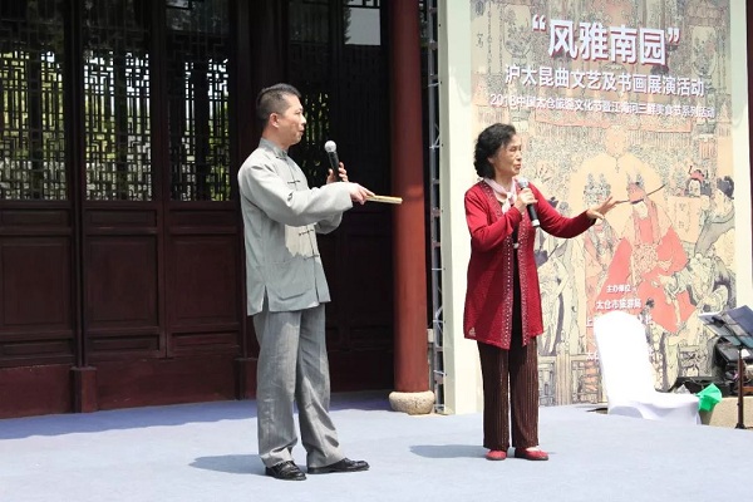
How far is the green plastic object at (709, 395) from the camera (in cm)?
827.3
